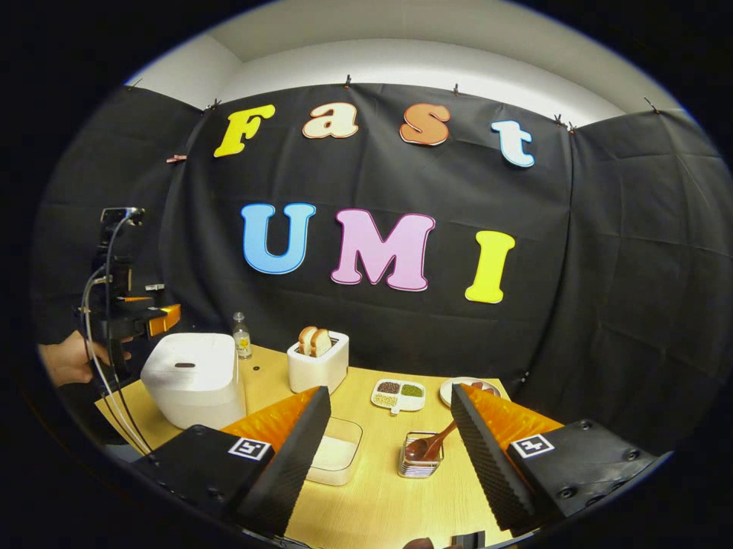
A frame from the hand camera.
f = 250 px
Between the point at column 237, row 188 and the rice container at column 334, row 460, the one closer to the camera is the rice container at column 334, row 460.
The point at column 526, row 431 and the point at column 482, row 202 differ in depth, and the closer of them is the point at column 526, row 431.
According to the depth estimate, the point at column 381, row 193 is 86 centimeters from the camera.
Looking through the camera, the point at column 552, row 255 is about 78 centimeters away.
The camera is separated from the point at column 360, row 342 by 91 centimeters.
